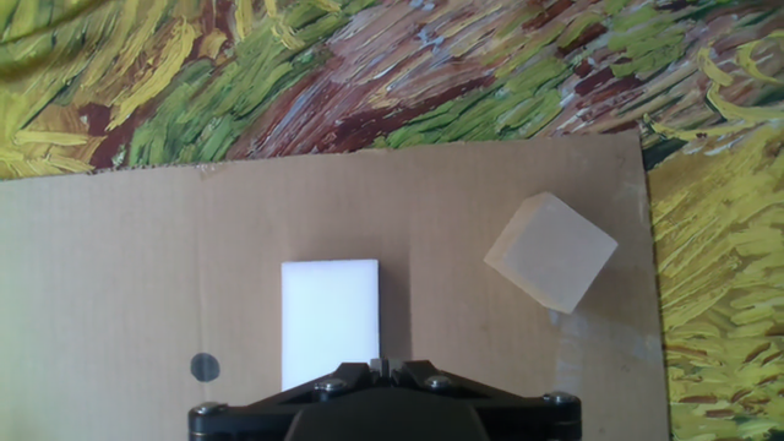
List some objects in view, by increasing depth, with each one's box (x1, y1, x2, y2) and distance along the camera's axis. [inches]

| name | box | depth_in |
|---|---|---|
| beige cube | [485, 192, 617, 314] | 14.6 |
| white rectangular block | [282, 260, 380, 390] | 15.4 |
| brown cardboard sheet | [0, 134, 669, 441] | 16.7 |

